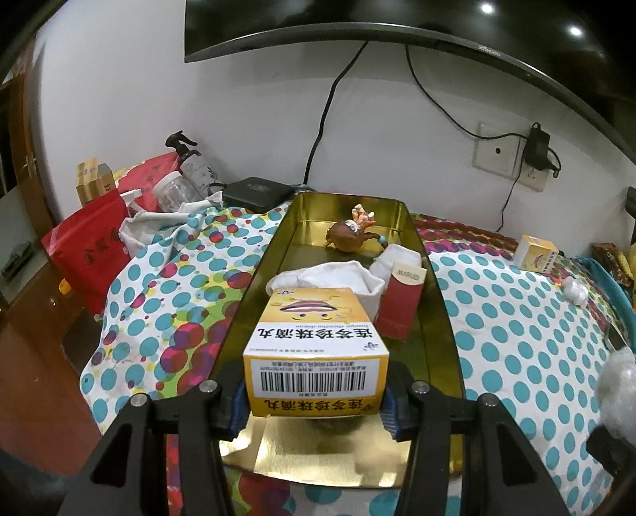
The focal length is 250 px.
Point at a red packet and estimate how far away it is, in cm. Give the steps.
Location: (400, 300)
Edge pixels: (388, 337), (411, 265)
Apparent size = sqrt((411 - 388)^2 + (337 - 265)^2) = 76 px
Physical size ≈ 6.1 cm
Distance = focal length * physical size / apparent size = 250 * 6.1 / 76 = 20.1 cm
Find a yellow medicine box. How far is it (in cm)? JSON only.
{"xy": [314, 355], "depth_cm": 7.8}
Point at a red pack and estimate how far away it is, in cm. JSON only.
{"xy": [146, 174], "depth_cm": 43.0}
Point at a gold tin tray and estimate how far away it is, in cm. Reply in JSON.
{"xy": [338, 452], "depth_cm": 13.5}
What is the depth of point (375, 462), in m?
0.127
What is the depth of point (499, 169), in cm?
31.6
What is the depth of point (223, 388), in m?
0.078
